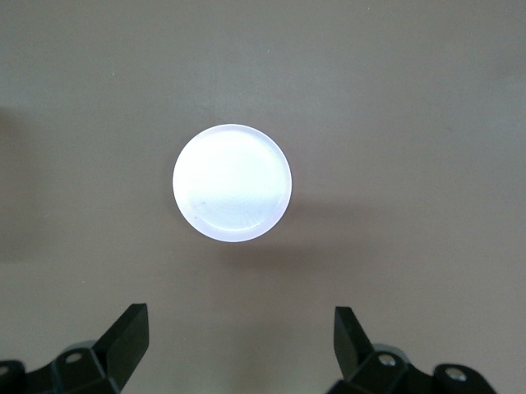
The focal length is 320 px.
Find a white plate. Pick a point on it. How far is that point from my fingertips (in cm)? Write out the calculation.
Where the fingertips would meet: at (244, 314), depth ~ 16.4 cm
White plate: at (233, 180), depth ~ 50.8 cm
Ahead = object depth - fingertip depth = 50.8 - 16.4 = 34.4 cm
Right of the fingertips ~ -4.0 cm
Down from the fingertips ~ -8.9 cm
Distance = sqrt(ahead**2 + right**2 + down**2) = sqrt(34.4**2 + (-4.0)**2 + (-8.9)**2) = 35.8 cm
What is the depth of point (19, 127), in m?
0.500
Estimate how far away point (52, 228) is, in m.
0.528
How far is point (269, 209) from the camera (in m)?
0.512
